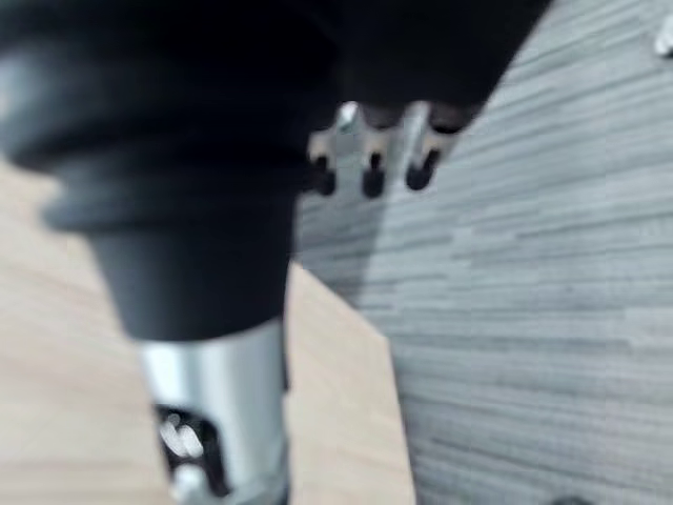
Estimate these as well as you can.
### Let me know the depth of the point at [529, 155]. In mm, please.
880 millimeters.

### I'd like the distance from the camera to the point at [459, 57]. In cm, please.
6.3 centimeters.

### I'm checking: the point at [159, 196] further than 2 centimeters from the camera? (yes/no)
Yes.

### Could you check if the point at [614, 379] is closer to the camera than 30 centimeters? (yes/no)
No.

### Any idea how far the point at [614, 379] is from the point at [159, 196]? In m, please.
0.731 meters.

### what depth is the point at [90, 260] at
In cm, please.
35.1 centimeters.

